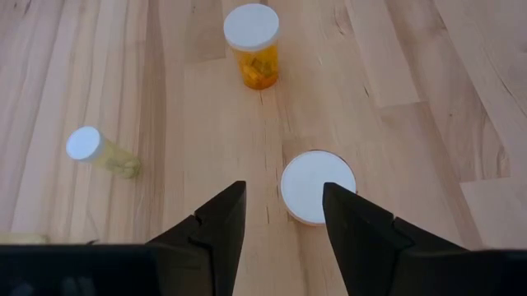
Pointing the fingers straight at the white-capped amber bottle located at (251, 25) calls for a shift of 2.1 cm to the left and 7.8 cm up.
The separation between the fingertips and the small pale bottle located at (90, 148) measures 16.0 cm.
Along the gripper's pointing direction, the white-capped amber bottle located at (251, 25) lies ahead of the fingertips by 13.7 cm.
